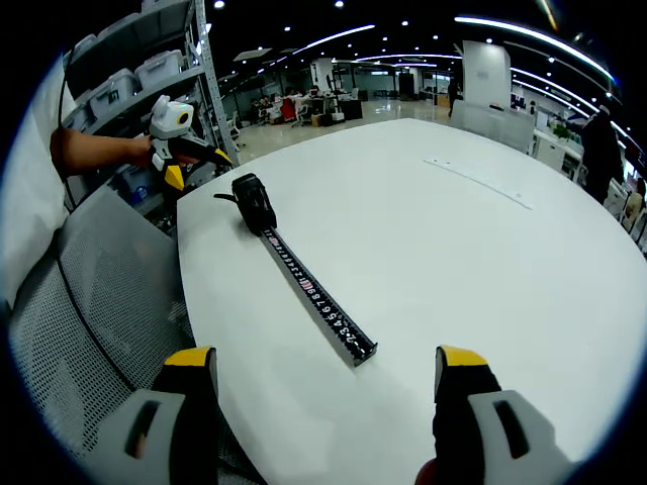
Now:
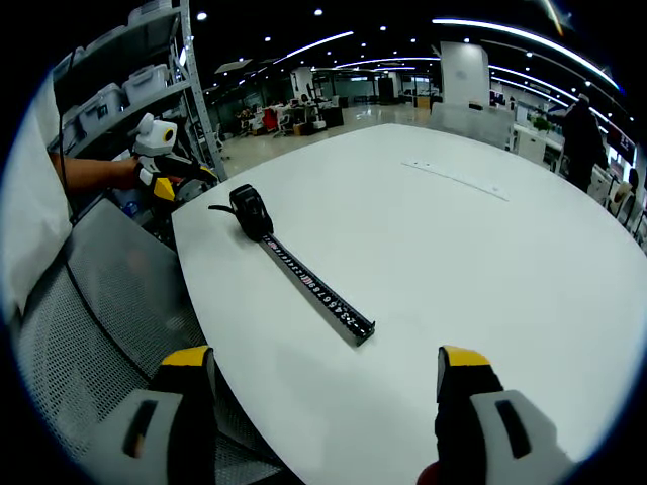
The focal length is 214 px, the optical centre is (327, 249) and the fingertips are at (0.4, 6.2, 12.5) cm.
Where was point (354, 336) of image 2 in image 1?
[352, 357]
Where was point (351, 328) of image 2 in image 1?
[350, 347]
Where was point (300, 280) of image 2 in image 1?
[299, 284]
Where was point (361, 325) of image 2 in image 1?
[362, 343]
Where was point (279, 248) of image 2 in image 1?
[280, 244]
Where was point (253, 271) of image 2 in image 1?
[252, 267]
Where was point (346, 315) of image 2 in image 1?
[346, 330]
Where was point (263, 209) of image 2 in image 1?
[266, 201]
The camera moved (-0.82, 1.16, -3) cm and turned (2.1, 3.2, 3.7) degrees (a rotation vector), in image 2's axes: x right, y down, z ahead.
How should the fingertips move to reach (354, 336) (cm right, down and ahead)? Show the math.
Match in image 1: (352, 357)
Lens distortion: too large to triangulate
Estimated depth ≈ 19.4 cm
Right of the camera ≈ 2.6 cm
Down from the camera ≈ 8.5 cm
From the fingertips = (right, down, depth) − fingertips = (2.6, 8.5, 19.4) − (0.4, 6.2, 12.5) = (2.2, 2.3, 6.9) cm
Between the fingers? no
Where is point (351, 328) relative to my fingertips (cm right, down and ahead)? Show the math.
Match in image 1: (350, 347)
Lens distortion: too large to triangulate
Estimated depth ≈ 19.9 cm
Right of the camera ≈ 2.3 cm
Down from the camera ≈ 7.8 cm
From the fingertips = (right, down, depth) − fingertips = (2.3, 7.8, 19.9) − (0.4, 6.2, 12.5) = (1.9, 1.6, 7.4) cm
Between the fingers? no
